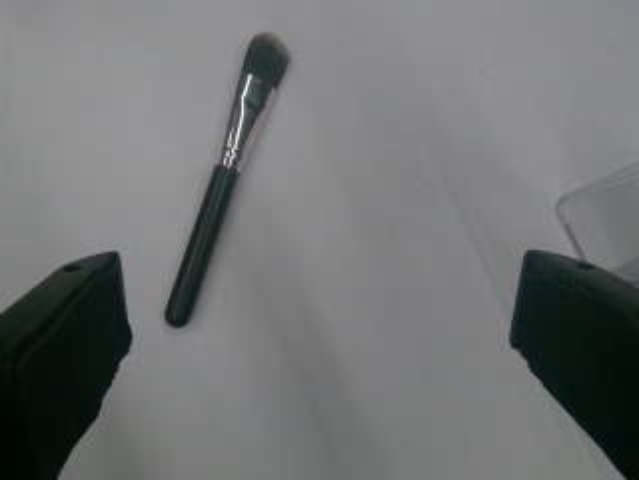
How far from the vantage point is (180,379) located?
191 mm

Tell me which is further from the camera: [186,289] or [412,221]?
[412,221]

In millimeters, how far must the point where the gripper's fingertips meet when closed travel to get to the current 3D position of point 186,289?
94

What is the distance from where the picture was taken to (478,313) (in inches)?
8.36

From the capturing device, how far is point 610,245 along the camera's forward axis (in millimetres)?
213

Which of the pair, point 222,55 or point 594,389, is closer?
point 594,389

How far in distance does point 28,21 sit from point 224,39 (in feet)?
0.317

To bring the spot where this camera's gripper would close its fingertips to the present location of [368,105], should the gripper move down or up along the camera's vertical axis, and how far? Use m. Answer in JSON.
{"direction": "up", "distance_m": 0.073}

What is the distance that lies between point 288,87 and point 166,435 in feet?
0.566

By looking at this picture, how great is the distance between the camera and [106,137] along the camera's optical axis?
19.9 centimetres

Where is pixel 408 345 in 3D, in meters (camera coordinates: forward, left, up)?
(0.207, -0.041, -0.049)

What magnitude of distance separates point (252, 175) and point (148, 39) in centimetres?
8.6

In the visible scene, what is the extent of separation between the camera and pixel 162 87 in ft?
0.672

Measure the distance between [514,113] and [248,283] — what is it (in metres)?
0.156

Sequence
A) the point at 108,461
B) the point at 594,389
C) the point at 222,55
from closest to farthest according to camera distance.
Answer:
the point at 594,389 → the point at 108,461 → the point at 222,55

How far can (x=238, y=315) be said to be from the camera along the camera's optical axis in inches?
7.79

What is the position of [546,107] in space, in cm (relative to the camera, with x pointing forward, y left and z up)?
(22.8, -11.3, 6.7)

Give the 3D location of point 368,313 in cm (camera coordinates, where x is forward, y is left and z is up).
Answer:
(20.6, -2.2, -3.4)

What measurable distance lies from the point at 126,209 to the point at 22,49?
0.095m

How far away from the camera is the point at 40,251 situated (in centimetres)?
18.9

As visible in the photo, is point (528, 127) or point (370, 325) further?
point (528, 127)

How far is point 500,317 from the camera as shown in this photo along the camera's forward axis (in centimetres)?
21.3

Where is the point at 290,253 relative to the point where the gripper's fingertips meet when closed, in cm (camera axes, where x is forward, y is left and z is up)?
(9.1, 1.2, 0.0)

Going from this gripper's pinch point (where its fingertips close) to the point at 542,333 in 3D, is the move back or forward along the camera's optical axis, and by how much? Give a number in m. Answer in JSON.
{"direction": "back", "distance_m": 0.026}

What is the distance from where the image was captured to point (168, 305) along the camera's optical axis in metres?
0.186

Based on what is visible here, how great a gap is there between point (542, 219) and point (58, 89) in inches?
9.56

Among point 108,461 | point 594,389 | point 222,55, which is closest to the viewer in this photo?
point 594,389
